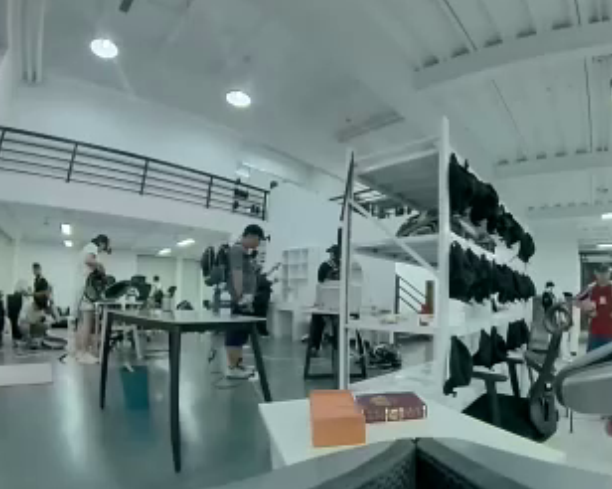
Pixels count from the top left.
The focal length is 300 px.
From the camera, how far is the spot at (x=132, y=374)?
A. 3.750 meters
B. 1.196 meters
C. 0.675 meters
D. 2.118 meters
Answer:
D
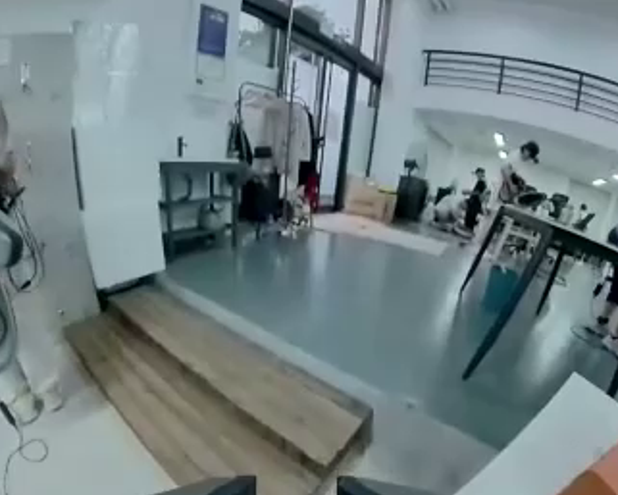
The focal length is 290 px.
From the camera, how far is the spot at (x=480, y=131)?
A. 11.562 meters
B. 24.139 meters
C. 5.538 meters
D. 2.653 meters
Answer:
C
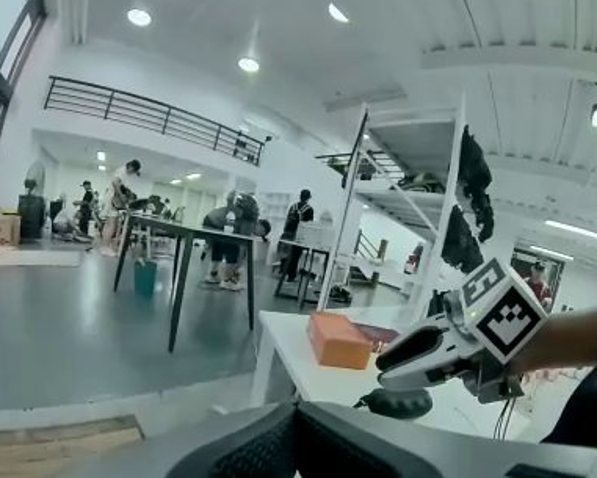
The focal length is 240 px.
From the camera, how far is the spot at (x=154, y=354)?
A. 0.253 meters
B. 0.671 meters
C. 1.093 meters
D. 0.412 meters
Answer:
C
